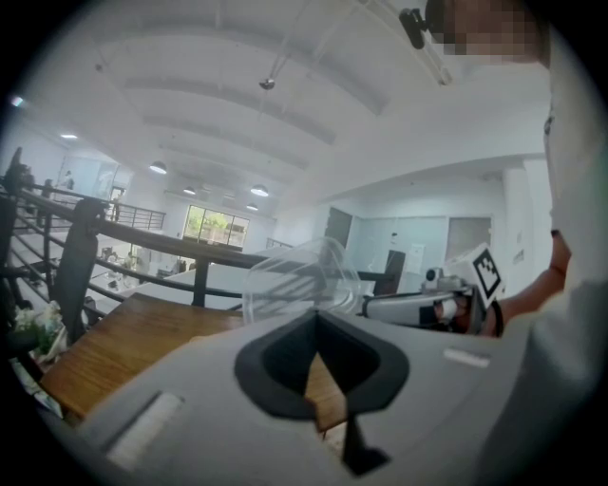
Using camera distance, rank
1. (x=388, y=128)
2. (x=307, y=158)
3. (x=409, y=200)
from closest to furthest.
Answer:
1. (x=388, y=128)
2. (x=409, y=200)
3. (x=307, y=158)

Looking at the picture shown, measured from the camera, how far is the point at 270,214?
734.3 centimetres

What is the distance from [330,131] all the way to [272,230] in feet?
17.387

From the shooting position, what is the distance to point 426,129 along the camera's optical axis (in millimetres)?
1256

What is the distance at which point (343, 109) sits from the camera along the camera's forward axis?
2.286 m

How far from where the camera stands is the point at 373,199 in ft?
14.857

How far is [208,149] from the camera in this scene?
4010 mm

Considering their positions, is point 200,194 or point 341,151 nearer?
point 341,151

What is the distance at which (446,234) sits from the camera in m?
2.578

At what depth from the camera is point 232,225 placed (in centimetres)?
650.1

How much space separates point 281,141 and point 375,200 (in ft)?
11.392

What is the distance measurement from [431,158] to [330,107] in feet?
7.714

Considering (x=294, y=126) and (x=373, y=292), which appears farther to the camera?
(x=294, y=126)

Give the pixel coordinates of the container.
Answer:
[299,280]

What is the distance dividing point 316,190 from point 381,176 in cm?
197.5

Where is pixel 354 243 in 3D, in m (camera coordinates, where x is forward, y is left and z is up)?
(4.800, -1.448, -0.088)

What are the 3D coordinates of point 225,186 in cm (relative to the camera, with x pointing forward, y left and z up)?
(601.0, 414.7, 260.6)

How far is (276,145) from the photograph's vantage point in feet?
12.764
